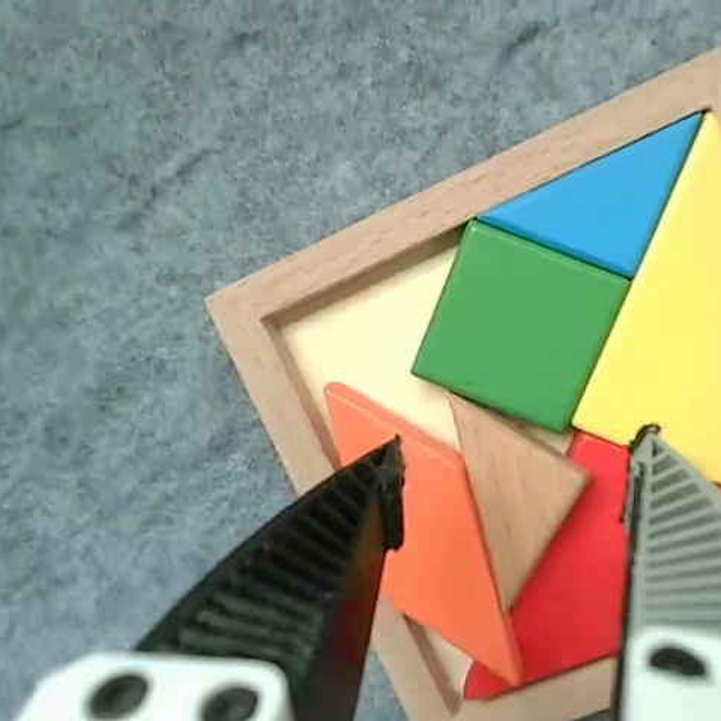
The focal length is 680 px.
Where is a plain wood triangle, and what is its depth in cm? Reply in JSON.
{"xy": [517, 481], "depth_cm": 14.5}
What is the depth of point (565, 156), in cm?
13.7
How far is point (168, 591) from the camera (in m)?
0.167
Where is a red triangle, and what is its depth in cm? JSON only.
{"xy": [594, 570], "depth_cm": 14.6}
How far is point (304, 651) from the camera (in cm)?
8.0
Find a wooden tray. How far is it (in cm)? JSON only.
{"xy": [248, 322], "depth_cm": 14.8}
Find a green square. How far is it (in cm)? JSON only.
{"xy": [523, 322], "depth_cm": 14.0}
